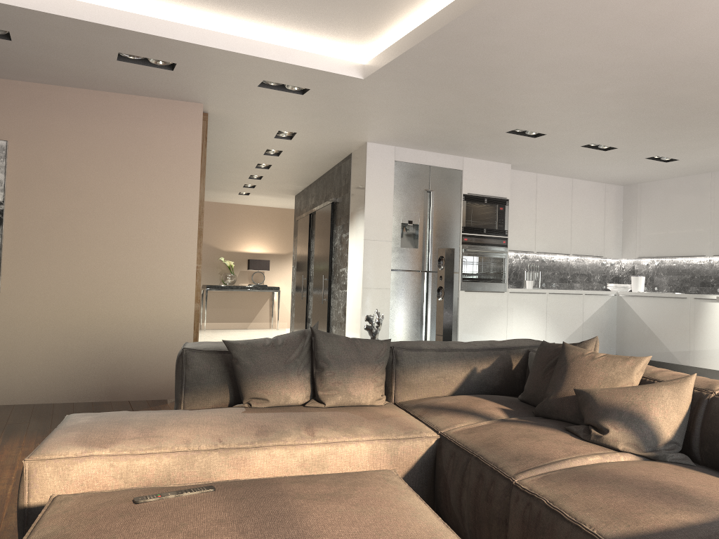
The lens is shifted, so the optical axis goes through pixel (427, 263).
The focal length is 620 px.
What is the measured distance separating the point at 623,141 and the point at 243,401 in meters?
4.66

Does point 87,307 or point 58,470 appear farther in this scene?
point 87,307

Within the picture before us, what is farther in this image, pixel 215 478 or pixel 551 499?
pixel 215 478

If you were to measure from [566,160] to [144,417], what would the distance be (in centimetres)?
561

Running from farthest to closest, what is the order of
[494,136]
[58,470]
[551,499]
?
[494,136] → [58,470] → [551,499]

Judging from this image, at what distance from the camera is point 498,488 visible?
2.11 m

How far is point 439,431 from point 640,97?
10.6 feet

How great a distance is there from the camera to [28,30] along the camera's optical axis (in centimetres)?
378

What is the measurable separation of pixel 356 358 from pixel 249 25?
2413 mm

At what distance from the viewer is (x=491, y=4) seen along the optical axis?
3232 millimetres

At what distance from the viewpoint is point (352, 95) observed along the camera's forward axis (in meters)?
4.90

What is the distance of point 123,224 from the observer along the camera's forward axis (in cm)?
503

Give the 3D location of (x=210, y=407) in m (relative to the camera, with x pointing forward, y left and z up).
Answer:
(3.01, 1.06, -0.70)

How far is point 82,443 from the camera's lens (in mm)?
2274

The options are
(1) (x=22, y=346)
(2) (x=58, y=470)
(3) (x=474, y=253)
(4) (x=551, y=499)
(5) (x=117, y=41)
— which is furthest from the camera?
(3) (x=474, y=253)

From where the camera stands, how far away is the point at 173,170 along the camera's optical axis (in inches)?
204

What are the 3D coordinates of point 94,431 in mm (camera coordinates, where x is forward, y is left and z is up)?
(2410, 1300, -658)

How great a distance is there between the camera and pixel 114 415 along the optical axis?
2.69 m

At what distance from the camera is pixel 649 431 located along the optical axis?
2.27 meters

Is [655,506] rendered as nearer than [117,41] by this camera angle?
Yes

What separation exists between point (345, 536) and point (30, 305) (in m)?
4.43

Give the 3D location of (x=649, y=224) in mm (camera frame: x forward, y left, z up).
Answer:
(8346, -2996, 520)

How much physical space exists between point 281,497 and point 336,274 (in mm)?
5951
